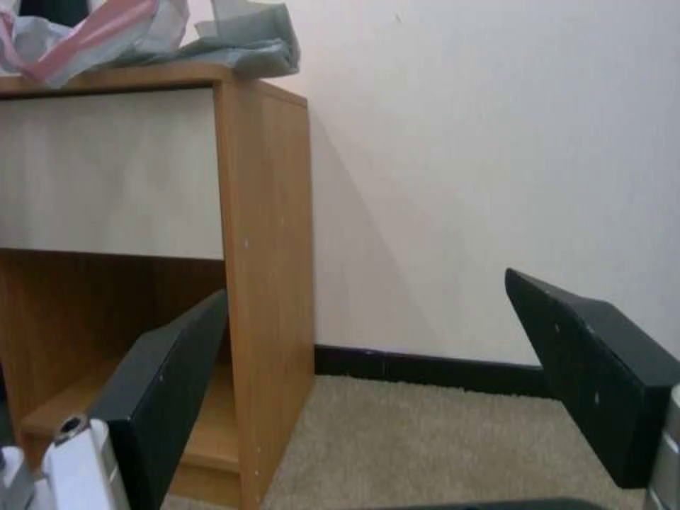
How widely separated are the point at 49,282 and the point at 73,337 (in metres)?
0.091

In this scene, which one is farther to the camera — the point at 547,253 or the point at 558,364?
the point at 547,253

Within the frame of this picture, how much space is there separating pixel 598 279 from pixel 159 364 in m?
0.787

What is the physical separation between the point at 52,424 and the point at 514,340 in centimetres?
84.4

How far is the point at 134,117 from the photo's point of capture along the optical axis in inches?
15.81

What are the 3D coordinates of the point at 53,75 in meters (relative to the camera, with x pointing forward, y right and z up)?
(0.345, -0.291, 0.139)

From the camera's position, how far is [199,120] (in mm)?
389

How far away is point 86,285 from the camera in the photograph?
2.109 ft

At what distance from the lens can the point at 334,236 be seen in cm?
74.3

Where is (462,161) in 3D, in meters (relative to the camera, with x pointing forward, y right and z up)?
(0.665, 0.236, 0.140)

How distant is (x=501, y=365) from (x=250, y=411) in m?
0.527

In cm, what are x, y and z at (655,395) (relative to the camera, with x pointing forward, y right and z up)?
(7.0, 6.5, -2.1)

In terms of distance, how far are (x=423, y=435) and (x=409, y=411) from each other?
0.058 metres

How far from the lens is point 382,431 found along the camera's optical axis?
63.8cm

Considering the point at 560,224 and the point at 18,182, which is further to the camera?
the point at 560,224

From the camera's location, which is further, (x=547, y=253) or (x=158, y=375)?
(x=547, y=253)

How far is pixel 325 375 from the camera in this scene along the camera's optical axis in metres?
0.799

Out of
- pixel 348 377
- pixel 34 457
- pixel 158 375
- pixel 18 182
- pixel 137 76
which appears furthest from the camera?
pixel 348 377

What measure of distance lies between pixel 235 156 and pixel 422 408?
1.683 ft

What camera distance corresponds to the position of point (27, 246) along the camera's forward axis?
47.7 cm

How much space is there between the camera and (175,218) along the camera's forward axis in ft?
1.380

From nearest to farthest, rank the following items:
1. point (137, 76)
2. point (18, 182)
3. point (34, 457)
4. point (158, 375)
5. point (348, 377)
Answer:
point (158, 375)
point (137, 76)
point (18, 182)
point (34, 457)
point (348, 377)

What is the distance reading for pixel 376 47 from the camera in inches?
25.85
